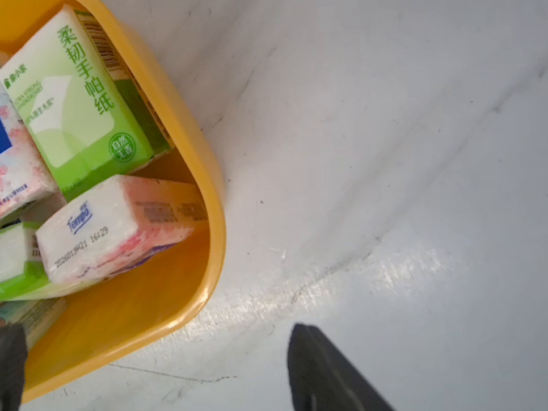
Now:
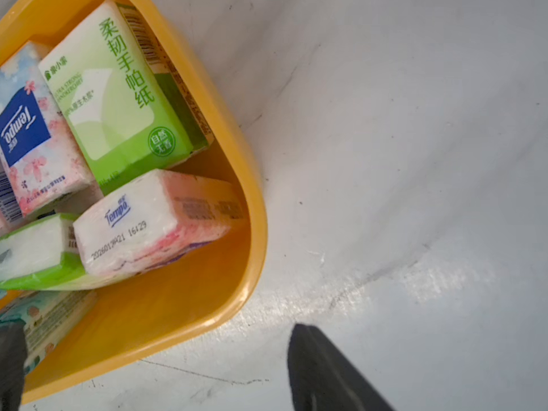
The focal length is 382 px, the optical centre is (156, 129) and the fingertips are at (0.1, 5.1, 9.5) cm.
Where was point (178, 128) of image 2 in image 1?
[138, 133]
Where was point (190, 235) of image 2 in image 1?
[152, 238]
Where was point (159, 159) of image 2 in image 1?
[120, 165]
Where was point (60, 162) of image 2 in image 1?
[22, 171]
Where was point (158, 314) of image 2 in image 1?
[126, 318]
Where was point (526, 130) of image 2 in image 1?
[463, 127]
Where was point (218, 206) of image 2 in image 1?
[181, 209]
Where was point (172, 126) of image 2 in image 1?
[132, 132]
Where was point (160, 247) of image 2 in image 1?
[123, 252]
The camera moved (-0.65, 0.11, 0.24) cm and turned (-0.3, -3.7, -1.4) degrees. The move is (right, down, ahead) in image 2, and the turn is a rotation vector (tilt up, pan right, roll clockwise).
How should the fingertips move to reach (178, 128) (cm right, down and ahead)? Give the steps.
Same point in image 1: (138, 133)
Lens distortion: small
With the camera's turn undone = (138, 133) rotated by (0.3, 3.7, 1.4) degrees = (163, 131)
Disparity in x = 163 - 178 = -15 px
Pixels from centre = 163 - 156 = 7 px
Depth = (focal length · move right - pixels from centre · move ahead) / disparity = (382 · (-0.65) - 7 · 0.24) / (-15) = (-248.3 - 1.68) / (-15) = -249.98 / (-15) = 16.7 cm
Right of the camera = (x - centre x) · depth / focal length = (178 - 156) · 16.7 / 382 = 1.0 cm
Down from the camera = (y - centre y) · depth / focal length = (128 - 129) · 16.7 / 382 = 0.0 cm
From the fingertips = (right, down, depth) - fingertips = (1.0, 0.0, 16.7) - (0.1, 5.1, 9.5) = (0.9, -5.1, 7.2) cm
Between the fingers? no
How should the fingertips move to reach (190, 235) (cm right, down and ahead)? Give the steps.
Same point in image 1: (152, 238)
Lens distortion: small
With the camera's turn undone = (152, 238) rotated by (0.3, 3.7, 1.4) degrees = (174, 236)
Disparity in x = 174 - 190 = -16 px
Pixels from centre = 174 - 156 = 18 px
Depth = (focal length · move right - pixels from centre · move ahead) / disparity = (382 · (-0.65) - 18 · 0.24) / (-16) = (-248.3 - 4.32) / (-16) = -252.62 / (-16) = 15.8 cm
Right of the camera ≈ 1.4 cm
Down from the camera ≈ 4.1 cm
From the fingertips = (right, down, depth) - fingertips = (1.4, 4.1, 15.8) - (0.1, 5.1, 9.5) = (1.3, -1.0, 6.3) cm
Between the fingers? no
